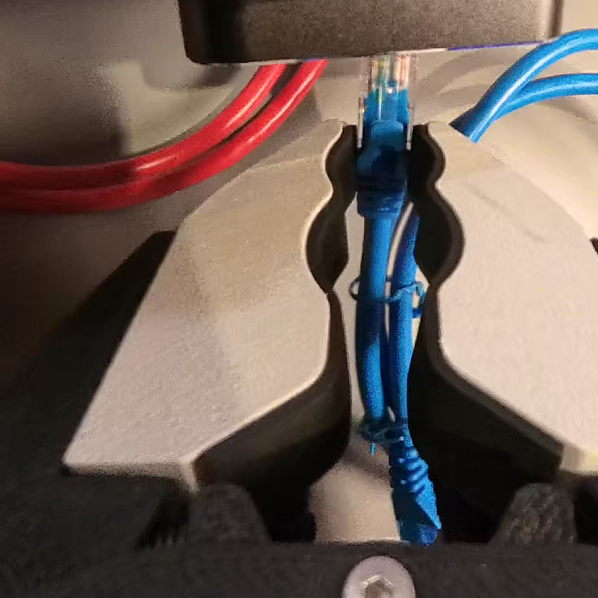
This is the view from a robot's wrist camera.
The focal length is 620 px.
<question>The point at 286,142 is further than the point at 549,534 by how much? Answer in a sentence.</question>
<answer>My estimate is 11.9 centimetres.</answer>
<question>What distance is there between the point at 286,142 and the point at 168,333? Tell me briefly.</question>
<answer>Roughly 10.9 centimetres.</answer>
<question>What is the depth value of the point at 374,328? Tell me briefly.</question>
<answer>About 14.1 centimetres.</answer>
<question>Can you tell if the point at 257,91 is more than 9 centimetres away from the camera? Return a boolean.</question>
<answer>true</answer>
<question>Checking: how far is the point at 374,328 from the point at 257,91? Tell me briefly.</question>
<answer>Around 7.1 centimetres.</answer>
